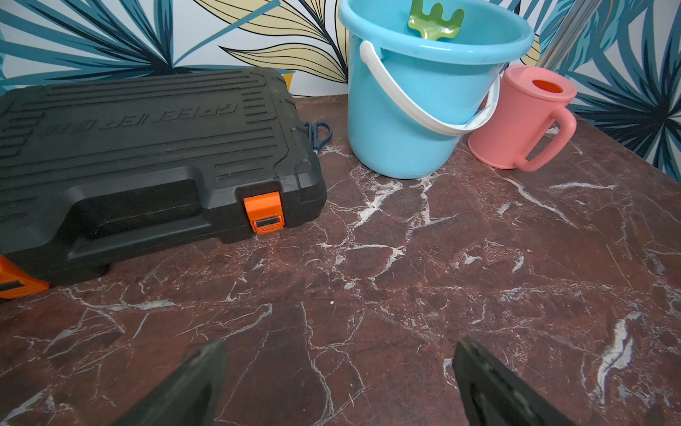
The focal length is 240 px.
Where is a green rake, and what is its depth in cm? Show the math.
Pixel: (436, 21)
Opposite edges: (409, 16), (460, 26)
Apparent size = √((460 - 409)² + (26 - 16)²) = 52 px
Physical size ≈ 7.3 cm
Distance = focal length × physical size / apparent size = 240 × 7.3 / 52 = 33.7 cm
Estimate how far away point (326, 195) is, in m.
0.284
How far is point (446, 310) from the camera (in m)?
0.258
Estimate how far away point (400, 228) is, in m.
0.318
